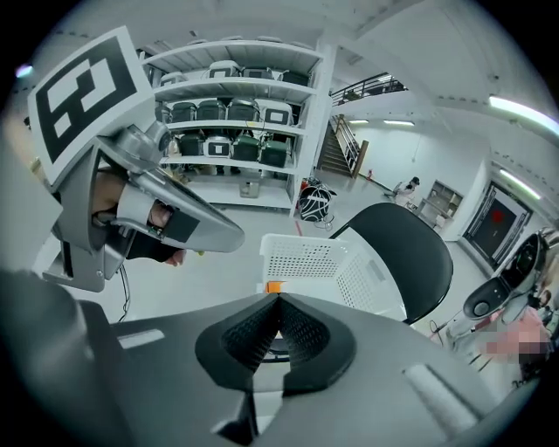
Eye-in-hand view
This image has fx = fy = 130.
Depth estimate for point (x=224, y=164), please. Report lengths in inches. 49.3 in.
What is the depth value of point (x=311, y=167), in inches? 67.3 in.
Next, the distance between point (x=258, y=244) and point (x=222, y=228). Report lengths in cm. 116.7 cm.
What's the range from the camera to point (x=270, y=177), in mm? 1957 mm.
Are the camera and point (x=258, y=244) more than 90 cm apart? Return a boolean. True
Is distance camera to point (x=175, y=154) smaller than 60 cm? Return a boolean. False
